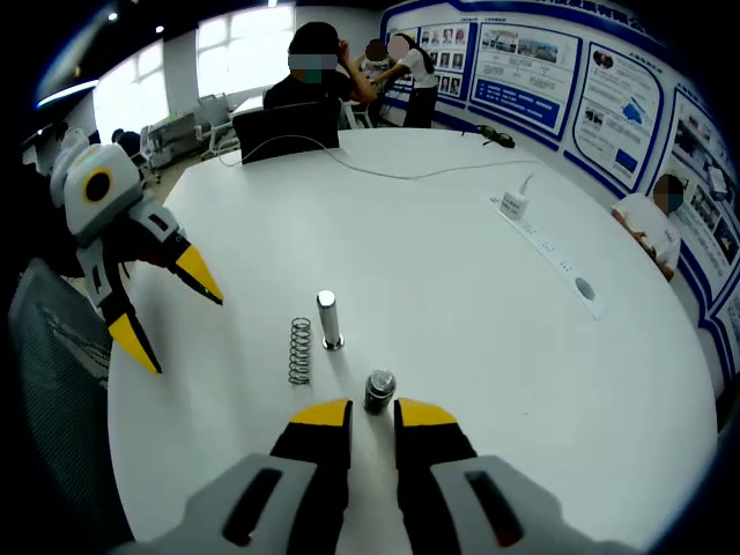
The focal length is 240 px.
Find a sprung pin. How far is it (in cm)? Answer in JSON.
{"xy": [379, 391], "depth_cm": 11.3}
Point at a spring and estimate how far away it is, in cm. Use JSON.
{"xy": [300, 349], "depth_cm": 18.0}
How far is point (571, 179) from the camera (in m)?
1.342
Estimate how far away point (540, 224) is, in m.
0.341
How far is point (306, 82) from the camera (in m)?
0.650
